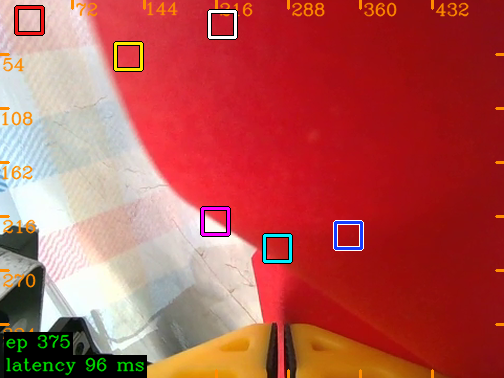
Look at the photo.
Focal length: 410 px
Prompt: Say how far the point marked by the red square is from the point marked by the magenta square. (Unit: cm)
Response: 13.9

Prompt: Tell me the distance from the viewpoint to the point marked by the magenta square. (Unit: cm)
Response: 10.9

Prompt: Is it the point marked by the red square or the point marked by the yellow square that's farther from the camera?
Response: point marked by the red square

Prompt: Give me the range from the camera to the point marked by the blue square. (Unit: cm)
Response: 6.9

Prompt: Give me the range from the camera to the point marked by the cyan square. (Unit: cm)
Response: 8.9

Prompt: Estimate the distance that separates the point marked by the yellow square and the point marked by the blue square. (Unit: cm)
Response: 8.2

